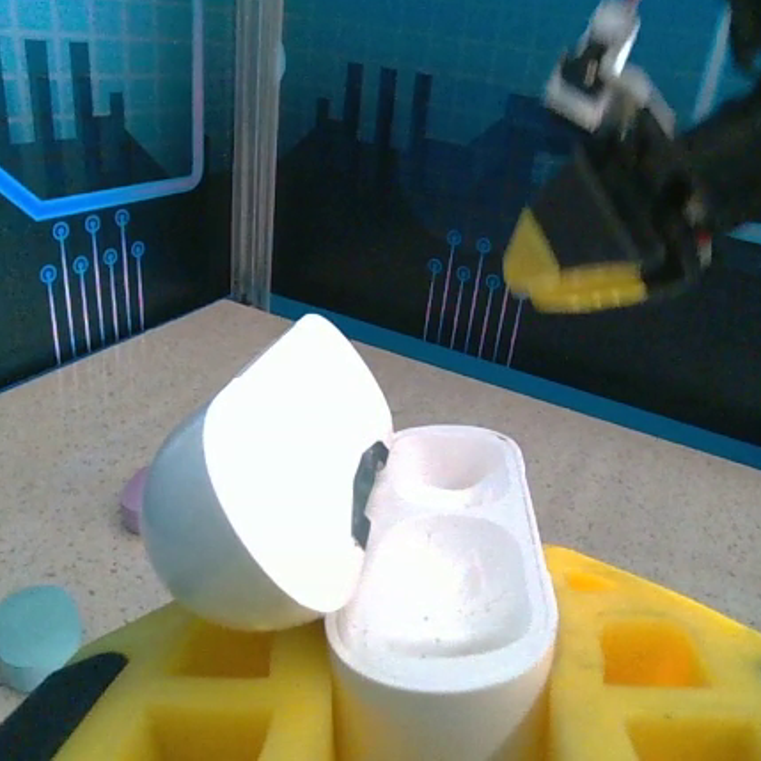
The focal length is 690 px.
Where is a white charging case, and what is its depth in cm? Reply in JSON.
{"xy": [442, 611], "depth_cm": 6.2}
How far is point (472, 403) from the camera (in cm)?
70.9
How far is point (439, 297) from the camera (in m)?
0.825
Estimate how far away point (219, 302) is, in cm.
86.1
